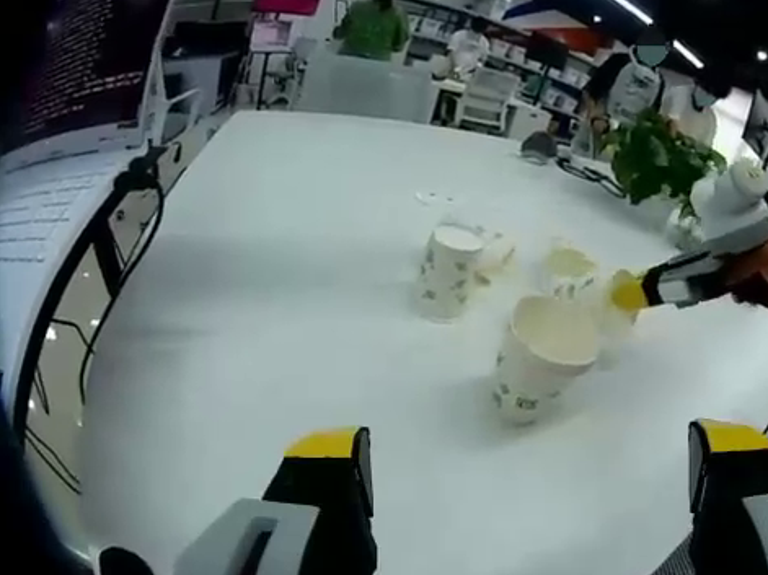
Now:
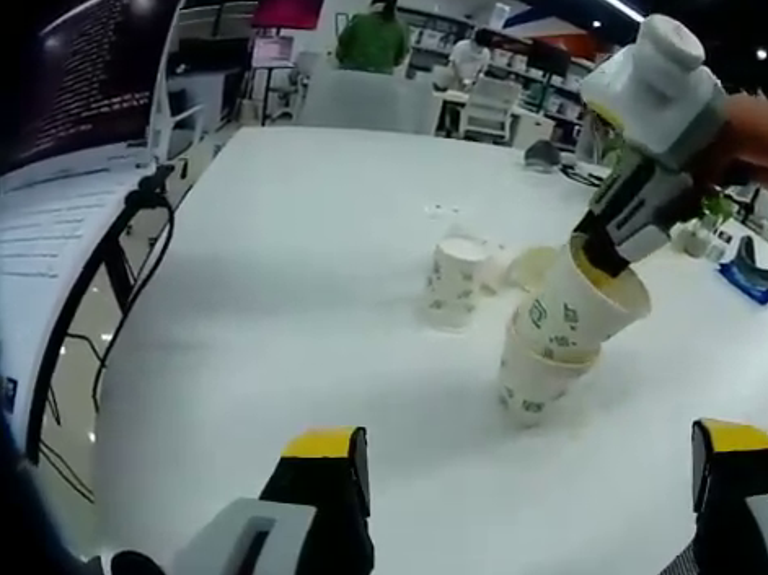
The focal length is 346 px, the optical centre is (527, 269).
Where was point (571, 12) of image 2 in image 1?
[572, 5]
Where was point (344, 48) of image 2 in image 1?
[343, 34]
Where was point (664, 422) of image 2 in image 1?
[661, 423]
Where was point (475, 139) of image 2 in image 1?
[470, 129]
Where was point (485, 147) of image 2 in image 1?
[481, 137]
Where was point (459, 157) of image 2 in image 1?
[455, 146]
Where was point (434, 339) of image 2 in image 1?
[427, 331]
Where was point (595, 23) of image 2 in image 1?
[596, 18]
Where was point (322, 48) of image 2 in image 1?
[320, 33]
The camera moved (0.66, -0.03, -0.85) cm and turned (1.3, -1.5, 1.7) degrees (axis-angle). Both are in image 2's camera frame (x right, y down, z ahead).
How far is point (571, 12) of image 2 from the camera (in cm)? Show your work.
Match in image 1: (572, 5)
Lens distortion: too large to triangulate
Estimated depth ≈ 457.5 cm
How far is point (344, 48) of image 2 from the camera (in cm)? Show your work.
Match in image 1: (343, 34)
Lens distortion: too large to triangulate
Estimated depth ≈ 165.3 cm
